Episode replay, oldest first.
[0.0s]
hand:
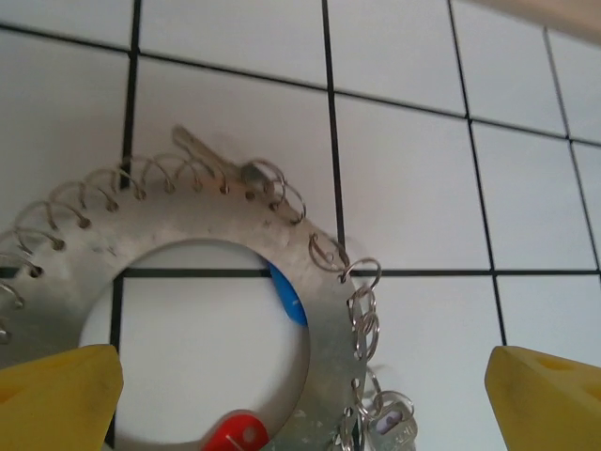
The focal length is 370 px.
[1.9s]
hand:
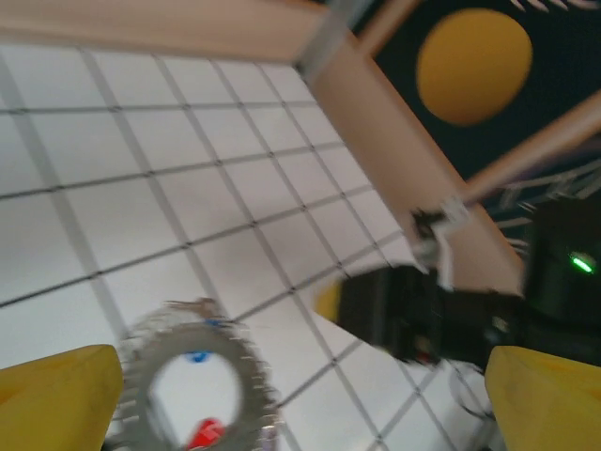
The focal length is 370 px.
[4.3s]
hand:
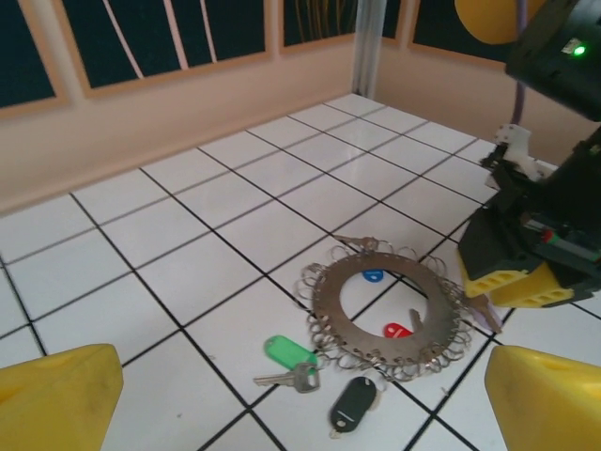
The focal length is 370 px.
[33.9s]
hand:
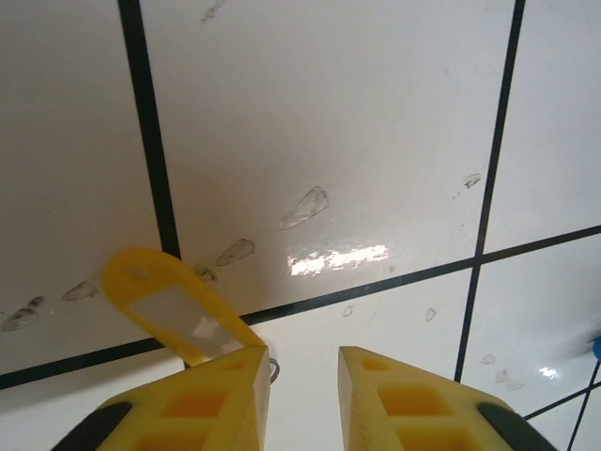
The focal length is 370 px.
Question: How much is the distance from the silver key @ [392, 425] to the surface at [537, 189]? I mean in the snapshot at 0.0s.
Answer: roughly 18.4 centimetres

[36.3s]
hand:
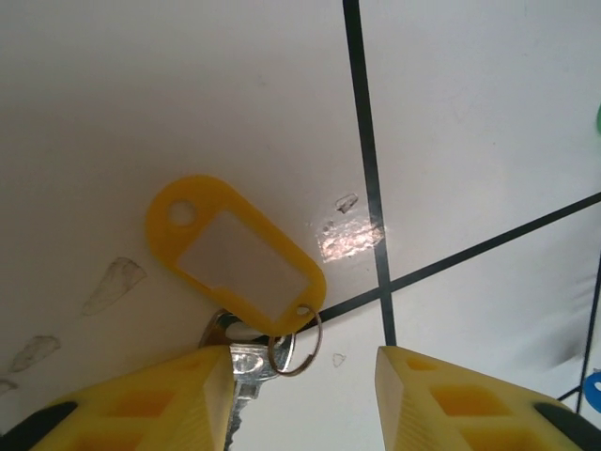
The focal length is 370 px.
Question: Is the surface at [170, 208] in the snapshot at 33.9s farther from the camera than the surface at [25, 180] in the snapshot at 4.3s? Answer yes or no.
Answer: no

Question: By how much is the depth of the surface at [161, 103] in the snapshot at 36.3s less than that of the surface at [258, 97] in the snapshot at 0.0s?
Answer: 11.5 centimetres

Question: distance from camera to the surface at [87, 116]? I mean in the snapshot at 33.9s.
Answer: roughly 7.2 centimetres

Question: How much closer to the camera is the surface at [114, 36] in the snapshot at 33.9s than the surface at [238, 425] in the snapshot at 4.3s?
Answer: 20.4 centimetres

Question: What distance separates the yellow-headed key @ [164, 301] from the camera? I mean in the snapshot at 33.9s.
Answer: roughly 9.1 centimetres

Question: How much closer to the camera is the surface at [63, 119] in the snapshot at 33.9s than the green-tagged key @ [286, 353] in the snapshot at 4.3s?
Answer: 24.5 centimetres

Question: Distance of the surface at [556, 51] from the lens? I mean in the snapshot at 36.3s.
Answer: roughly 10.3 centimetres

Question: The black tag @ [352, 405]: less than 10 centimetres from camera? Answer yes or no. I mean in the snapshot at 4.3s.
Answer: no

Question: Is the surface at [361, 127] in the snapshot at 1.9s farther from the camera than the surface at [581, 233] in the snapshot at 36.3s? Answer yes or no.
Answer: yes

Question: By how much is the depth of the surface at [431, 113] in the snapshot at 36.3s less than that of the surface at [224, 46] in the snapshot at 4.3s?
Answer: 51.6 centimetres

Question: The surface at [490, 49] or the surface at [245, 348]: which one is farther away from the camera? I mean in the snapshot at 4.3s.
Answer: the surface at [490, 49]

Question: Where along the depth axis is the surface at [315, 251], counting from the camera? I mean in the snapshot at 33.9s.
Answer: roughly 10.3 centimetres

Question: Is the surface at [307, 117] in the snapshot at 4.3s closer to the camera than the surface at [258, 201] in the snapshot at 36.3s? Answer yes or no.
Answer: no

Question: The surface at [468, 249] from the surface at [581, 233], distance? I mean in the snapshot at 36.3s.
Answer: roughly 5.6 centimetres

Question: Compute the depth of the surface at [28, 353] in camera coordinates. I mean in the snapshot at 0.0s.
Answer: roughly 12.7 centimetres

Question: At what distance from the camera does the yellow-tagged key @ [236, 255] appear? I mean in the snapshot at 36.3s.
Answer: roughly 8.4 centimetres

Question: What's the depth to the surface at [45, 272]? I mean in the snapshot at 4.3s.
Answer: roughly 38.9 centimetres

